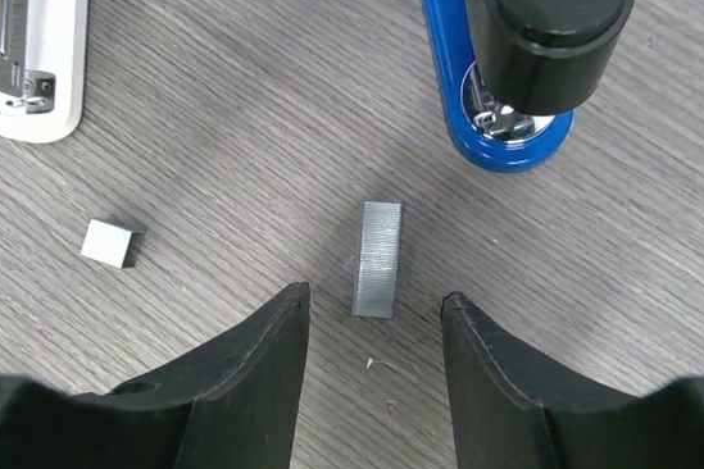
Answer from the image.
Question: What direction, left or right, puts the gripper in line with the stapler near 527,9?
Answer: Right.

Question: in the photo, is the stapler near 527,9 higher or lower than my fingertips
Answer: Higher.

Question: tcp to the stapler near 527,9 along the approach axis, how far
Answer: 0.006 m.

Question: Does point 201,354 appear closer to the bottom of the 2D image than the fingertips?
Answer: Yes.

